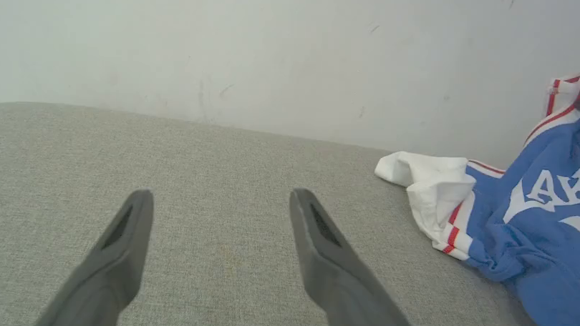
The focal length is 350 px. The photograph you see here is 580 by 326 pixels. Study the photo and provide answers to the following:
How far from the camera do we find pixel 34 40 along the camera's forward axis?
474mm

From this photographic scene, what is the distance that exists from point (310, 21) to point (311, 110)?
0.142 meters

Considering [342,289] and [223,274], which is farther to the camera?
[223,274]

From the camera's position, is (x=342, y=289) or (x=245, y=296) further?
(x=245, y=296)

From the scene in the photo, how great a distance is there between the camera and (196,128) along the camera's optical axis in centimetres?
40.5

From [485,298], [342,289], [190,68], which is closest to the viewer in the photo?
[342,289]

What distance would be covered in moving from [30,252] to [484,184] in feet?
1.189

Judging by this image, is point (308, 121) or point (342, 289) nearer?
point (342, 289)

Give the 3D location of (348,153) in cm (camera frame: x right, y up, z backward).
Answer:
(6.6, 1.1, -42.7)

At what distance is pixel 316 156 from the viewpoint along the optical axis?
400 millimetres

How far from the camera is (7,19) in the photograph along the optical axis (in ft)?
1.482

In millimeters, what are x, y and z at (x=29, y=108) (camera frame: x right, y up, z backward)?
(-311, 65, -379)

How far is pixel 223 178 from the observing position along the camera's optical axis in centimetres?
31.8

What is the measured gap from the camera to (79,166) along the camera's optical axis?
0.949 ft

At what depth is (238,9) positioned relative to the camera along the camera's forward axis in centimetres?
49.1

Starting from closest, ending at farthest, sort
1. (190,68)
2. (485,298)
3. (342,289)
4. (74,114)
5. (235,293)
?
(342,289)
(235,293)
(485,298)
(74,114)
(190,68)

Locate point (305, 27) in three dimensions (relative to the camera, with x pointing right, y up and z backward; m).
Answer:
(0.022, 0.196, -0.517)

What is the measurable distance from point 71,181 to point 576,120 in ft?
1.320

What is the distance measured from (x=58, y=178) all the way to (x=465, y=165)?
1.183 feet

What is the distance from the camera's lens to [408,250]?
290 mm

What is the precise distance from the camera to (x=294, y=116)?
0.596m

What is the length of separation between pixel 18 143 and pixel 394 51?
505 millimetres

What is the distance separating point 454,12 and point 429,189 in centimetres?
34.7
